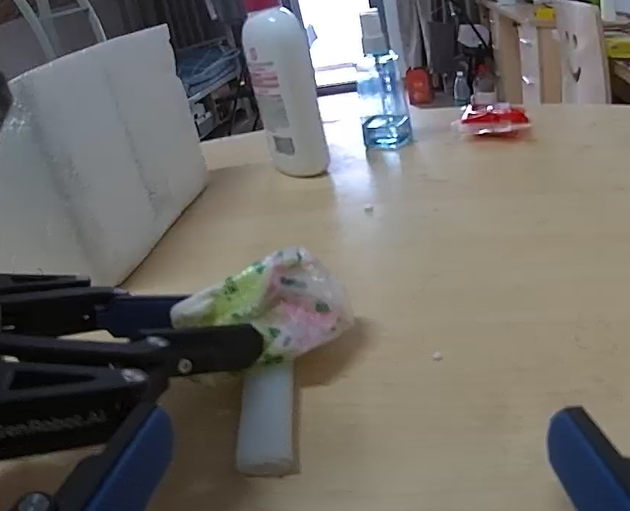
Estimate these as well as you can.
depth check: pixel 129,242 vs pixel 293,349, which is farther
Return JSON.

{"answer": "pixel 129,242"}

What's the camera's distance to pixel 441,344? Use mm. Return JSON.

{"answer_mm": 191}

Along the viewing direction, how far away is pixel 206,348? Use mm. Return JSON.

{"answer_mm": 159}

